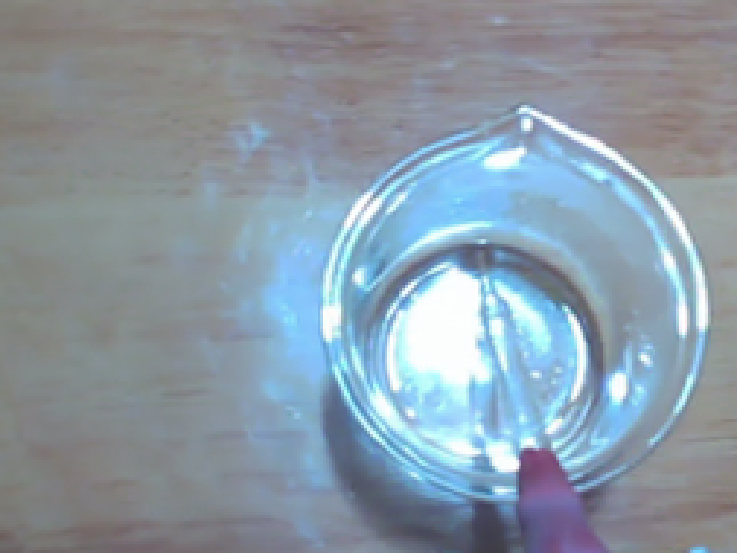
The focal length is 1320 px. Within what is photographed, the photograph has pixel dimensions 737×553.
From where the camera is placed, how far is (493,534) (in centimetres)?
32.5

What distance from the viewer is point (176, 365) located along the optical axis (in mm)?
333

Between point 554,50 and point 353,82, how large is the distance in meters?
0.053

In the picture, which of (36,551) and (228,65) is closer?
(36,551)

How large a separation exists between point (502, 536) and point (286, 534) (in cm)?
5.3

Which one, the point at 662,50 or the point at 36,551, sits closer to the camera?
the point at 36,551

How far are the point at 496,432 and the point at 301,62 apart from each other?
0.357ft

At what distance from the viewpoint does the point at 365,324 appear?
0.332 metres

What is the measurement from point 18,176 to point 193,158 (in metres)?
0.046

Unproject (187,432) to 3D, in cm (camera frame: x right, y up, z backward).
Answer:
(-4.5, -3.9, -33.0)

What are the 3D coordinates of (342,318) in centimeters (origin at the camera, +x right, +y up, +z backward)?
(-0.7, -1.1, -32.9)

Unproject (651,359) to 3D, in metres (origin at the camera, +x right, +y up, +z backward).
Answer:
(0.071, -0.021, -0.331)

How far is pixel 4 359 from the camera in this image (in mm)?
334

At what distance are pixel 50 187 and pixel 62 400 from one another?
0.182 ft

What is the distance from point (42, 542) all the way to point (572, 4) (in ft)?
0.636

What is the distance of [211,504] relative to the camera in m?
0.327

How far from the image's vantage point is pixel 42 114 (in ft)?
1.130

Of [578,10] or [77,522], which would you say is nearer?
[77,522]

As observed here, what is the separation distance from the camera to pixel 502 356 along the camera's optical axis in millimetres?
332

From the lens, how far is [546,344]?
333 millimetres

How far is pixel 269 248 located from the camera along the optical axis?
13.30 inches
